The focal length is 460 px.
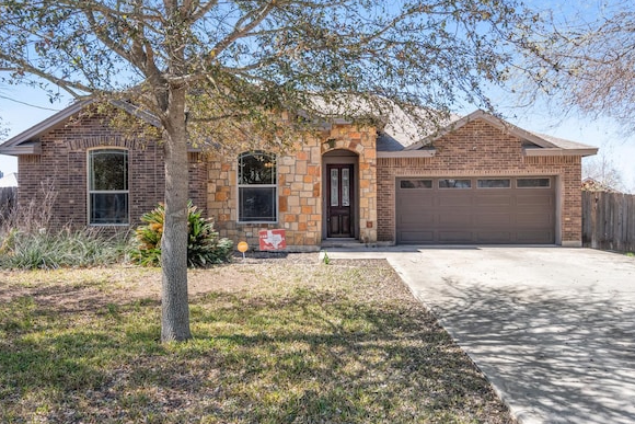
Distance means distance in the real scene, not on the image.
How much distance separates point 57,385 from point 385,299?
181 inches

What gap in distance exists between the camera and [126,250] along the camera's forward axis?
35.0ft

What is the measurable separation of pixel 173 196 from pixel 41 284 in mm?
4910

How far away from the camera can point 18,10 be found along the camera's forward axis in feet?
12.5

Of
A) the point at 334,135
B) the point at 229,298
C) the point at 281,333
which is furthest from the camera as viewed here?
the point at 334,135

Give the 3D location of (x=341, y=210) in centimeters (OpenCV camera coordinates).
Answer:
(72, -4, 1430)

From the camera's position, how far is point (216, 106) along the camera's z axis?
21.3 ft

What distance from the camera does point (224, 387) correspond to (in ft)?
12.5

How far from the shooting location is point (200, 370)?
4.14 meters

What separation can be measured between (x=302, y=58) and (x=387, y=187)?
975 cm

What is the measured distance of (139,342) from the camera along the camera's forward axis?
4.92 metres

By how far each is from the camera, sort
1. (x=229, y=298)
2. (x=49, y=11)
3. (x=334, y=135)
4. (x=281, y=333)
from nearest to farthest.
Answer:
(x=49, y=11) < (x=281, y=333) < (x=229, y=298) < (x=334, y=135)

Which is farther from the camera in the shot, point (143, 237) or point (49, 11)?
point (143, 237)

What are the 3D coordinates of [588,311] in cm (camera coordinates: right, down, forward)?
(362, 133, 632)

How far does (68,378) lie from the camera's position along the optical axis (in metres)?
3.95

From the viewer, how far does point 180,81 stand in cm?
464

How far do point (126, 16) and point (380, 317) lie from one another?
4.50 m

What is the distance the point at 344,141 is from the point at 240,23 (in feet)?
27.6

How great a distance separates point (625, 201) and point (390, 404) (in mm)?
13572

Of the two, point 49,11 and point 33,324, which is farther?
point 33,324

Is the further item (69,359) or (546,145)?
(546,145)

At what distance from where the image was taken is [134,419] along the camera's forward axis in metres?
3.27

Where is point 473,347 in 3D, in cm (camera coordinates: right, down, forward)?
(161, 140, 488)
